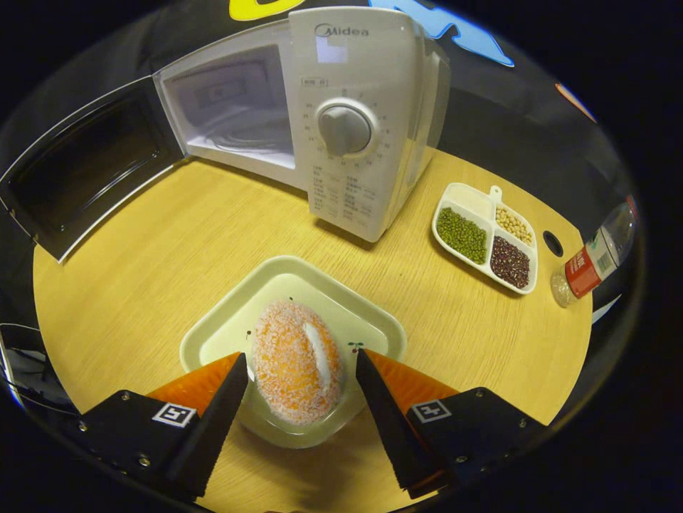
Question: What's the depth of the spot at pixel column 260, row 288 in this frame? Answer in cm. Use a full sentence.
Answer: From where the picture was taken, the spot at pixel column 260, row 288 is about 18.2cm away.

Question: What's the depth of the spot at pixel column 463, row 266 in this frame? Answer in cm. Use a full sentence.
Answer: From where the picture was taken, the spot at pixel column 463, row 266 is about 20.5cm away.

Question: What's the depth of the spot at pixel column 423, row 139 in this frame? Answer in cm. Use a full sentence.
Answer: From where the picture was taken, the spot at pixel column 423, row 139 is about 16.0cm away.

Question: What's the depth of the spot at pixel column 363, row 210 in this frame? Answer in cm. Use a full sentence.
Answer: From where the picture was taken, the spot at pixel column 363, row 210 is about 17.2cm away.

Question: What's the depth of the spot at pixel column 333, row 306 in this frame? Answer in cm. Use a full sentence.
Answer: From where the picture was taken, the spot at pixel column 333, row 306 is about 17.7cm away.

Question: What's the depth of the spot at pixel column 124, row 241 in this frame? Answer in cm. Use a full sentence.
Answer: From where the picture was taken, the spot at pixel column 124, row 241 is about 20.5cm away.

